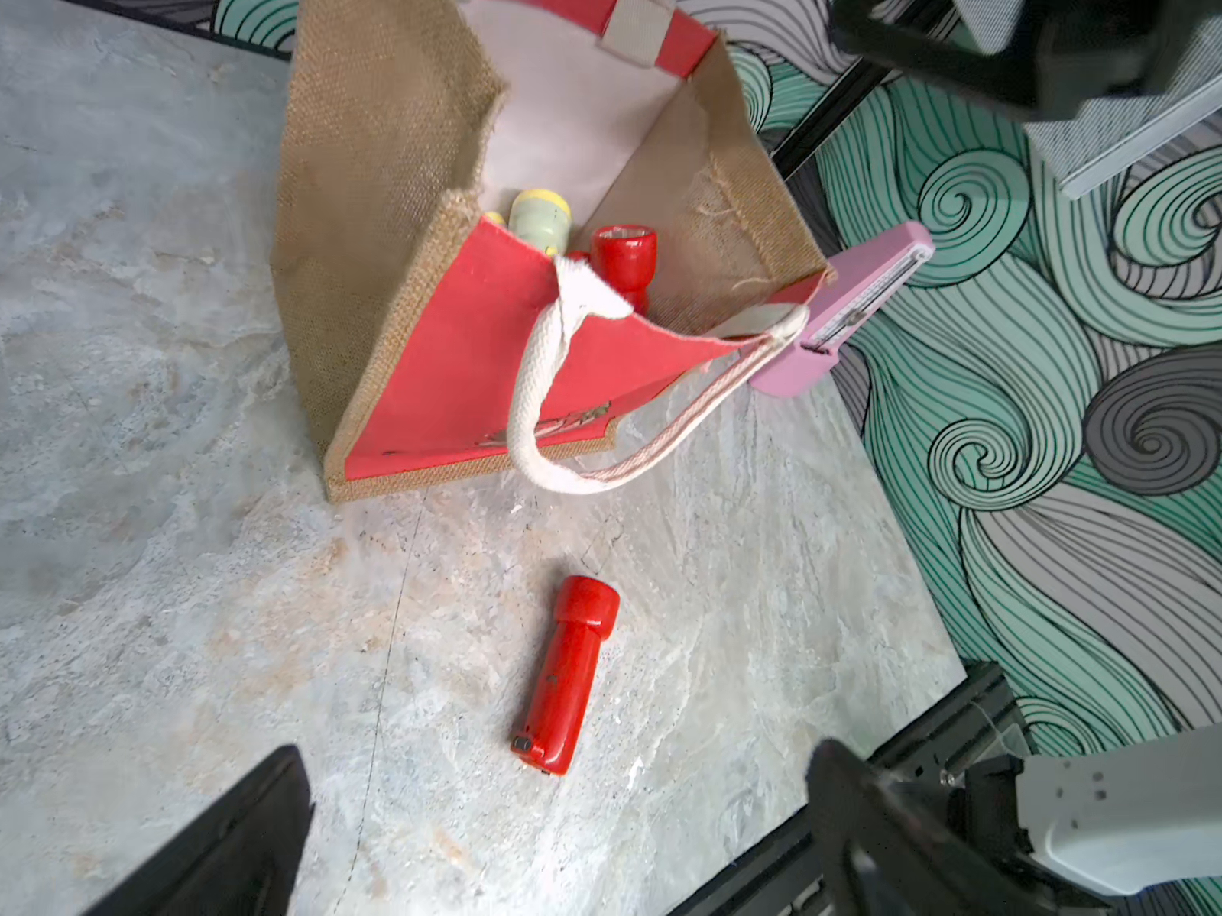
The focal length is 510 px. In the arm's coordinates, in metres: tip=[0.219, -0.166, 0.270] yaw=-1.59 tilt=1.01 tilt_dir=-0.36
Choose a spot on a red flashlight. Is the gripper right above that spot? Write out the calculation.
Red flashlight: pixel (543, 742)
Going straight down, the gripper lands at: (354, 743)
Error right in the image ~ 0.110 m
Error up in the image ~ 0.000 m
Image right, in the arm's axes = (cos(yaw), sin(yaw)) = (cos(-1.59), sin(-1.59)) = (-0.019, -1.000)
Image up, in the arm's axes = (-sin(yaw), cos(yaw)) = (1.000, -0.019)
Move = error right * image right + error up * image up = 0.110 * (-0.019, -1.000) + 0.000 * (1.000, -0.019) = (-0.002, -0.110) m
Target = tip + move = (0.219, -0.166) + (-0.002, -0.110) = (0.217, -0.276) m
Length of the move = sqrt((-0.002)**2 + (-0.110)**2) = 0.110 m
Lined up (within 0.02 m)? 0.110 >= 0.02, so no
